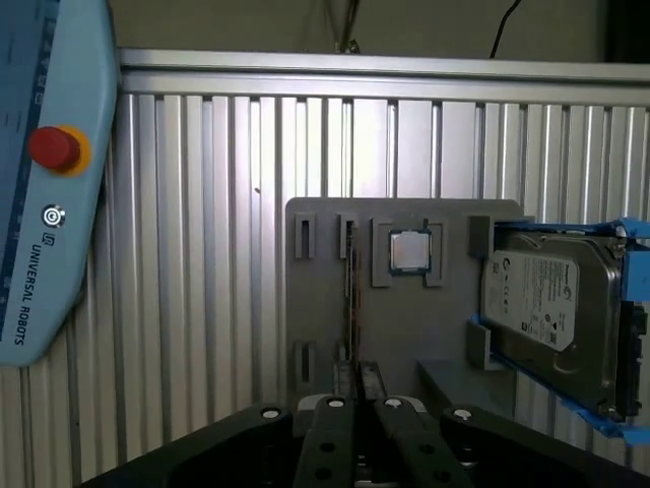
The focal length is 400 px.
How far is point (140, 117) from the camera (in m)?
0.334
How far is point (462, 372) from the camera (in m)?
0.332
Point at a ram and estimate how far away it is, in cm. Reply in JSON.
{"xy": [351, 295], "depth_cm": 34.2}
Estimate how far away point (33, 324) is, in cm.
30.4
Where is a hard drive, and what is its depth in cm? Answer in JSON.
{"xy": [542, 305], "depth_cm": 26.6}
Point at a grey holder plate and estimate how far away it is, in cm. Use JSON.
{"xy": [320, 295], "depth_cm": 34.7}
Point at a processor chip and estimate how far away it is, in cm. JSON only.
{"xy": [410, 250], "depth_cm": 33.7}
